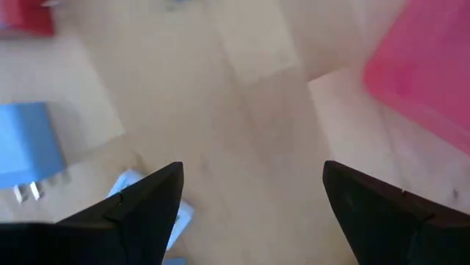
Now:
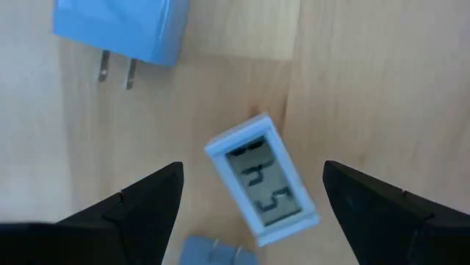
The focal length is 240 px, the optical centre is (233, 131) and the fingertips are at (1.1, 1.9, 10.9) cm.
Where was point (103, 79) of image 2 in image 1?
[26, 198]
